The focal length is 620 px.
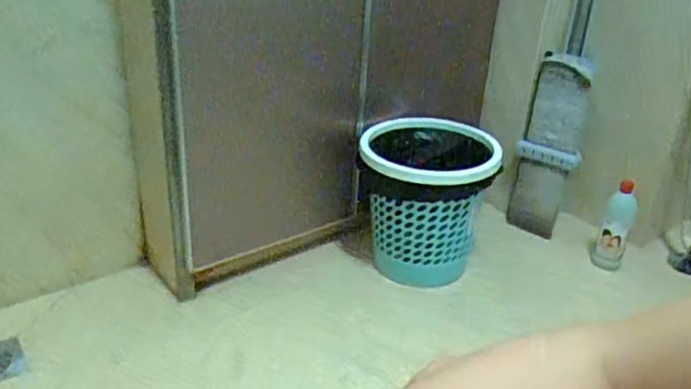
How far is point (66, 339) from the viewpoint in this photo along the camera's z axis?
3.515ft

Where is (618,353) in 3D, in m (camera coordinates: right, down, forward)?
(0.120, 0.070, 0.272)

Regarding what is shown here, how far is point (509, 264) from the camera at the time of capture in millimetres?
1264

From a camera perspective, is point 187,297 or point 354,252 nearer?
point 187,297

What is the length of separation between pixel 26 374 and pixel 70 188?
329 mm

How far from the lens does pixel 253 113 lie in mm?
1080

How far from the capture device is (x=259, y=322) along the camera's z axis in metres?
1.073

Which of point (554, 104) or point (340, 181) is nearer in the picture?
point (340, 181)

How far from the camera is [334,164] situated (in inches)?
43.11

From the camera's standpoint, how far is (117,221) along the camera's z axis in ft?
3.899

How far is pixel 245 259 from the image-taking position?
3.932ft

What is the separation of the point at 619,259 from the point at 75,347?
1057mm

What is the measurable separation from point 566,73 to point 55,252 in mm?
1053

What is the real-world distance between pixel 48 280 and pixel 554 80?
3.464ft

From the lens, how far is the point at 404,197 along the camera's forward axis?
1104 mm

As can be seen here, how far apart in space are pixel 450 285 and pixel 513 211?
0.332m

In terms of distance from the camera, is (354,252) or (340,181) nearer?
(340,181)

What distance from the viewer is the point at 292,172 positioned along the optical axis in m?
1.183

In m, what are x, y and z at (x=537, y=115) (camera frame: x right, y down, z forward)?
(0.397, -0.163, 1.273)

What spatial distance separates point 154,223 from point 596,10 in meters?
0.908

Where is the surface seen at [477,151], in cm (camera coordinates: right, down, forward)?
(28.8, -9.4, 134.8)
